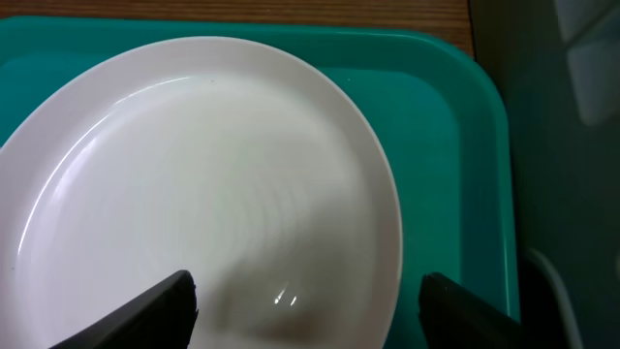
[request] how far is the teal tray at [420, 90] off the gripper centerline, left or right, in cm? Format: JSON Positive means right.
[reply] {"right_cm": 5.7}
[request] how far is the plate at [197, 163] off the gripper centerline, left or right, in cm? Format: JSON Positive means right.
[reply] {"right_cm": -5.4}
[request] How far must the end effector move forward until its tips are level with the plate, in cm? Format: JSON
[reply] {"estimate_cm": 6.9}
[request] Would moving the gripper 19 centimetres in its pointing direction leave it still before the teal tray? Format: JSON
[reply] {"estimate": false}
